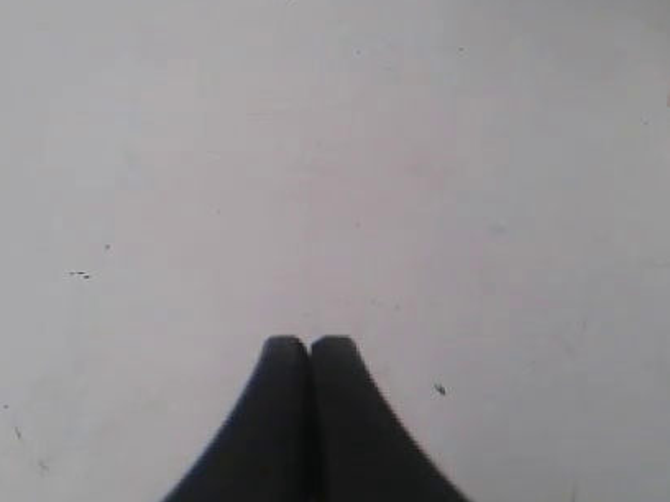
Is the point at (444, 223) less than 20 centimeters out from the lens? no
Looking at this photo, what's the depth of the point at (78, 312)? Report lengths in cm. 32.8 centimeters
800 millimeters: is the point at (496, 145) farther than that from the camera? no
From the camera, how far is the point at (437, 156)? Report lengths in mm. 381 millimeters
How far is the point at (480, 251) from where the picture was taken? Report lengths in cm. 33.6 centimeters
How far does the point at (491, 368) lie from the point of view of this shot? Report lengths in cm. 29.5 centimeters
